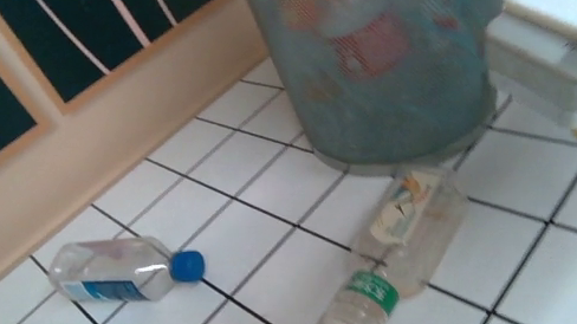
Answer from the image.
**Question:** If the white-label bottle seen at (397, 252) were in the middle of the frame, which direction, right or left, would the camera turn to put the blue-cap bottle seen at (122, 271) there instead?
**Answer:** left

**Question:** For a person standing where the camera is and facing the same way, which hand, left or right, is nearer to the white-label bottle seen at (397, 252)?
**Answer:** right

